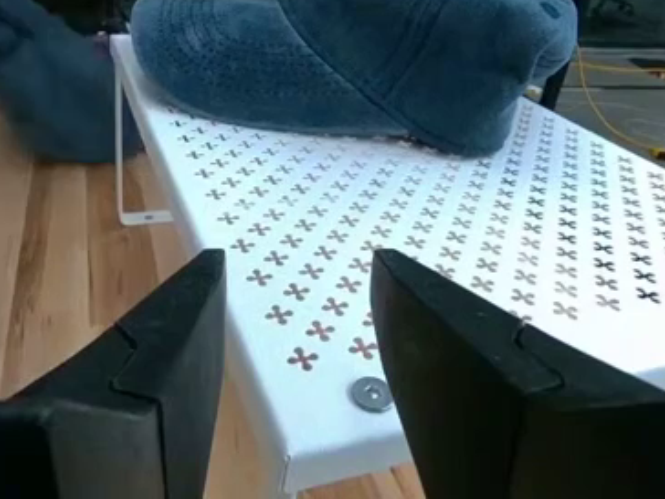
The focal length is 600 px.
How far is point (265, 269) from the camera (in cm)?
15.9
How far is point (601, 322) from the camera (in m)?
0.147
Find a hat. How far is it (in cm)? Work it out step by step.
Location: (399, 44)
Endpoints: (134, 9), (558, 67)
Size in pixels = sqrt((558 - 134)^2 + (67 - 9)^2) = 428 px
Real size ≈ 18.9 cm
Depth = focal length * real size / size in pixels = 600 * 18.9 / 428 = 26.5 cm
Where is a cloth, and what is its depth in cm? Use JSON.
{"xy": [42, 66], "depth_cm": 46.3}
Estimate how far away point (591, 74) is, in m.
3.967
